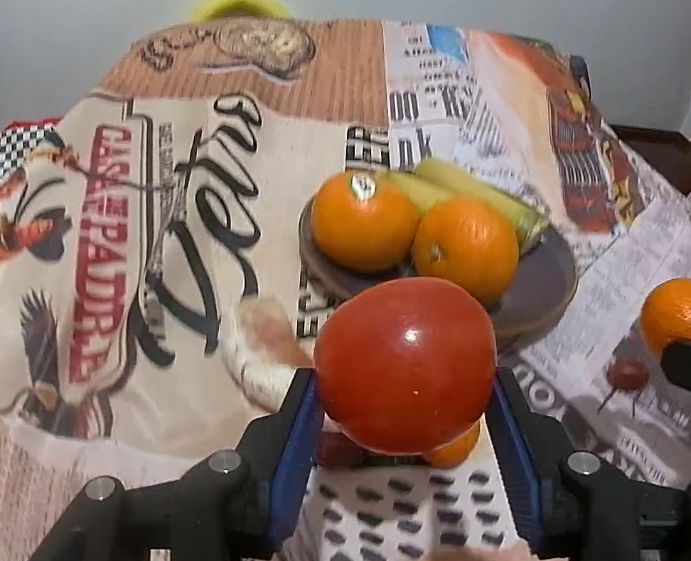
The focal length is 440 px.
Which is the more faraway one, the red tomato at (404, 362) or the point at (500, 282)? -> The point at (500, 282)
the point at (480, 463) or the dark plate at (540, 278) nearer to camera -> The point at (480, 463)
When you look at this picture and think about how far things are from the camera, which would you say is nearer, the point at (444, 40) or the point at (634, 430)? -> The point at (634, 430)
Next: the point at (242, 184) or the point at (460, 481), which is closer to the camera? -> The point at (460, 481)
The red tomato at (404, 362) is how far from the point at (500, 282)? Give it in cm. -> 15.1 centimetres
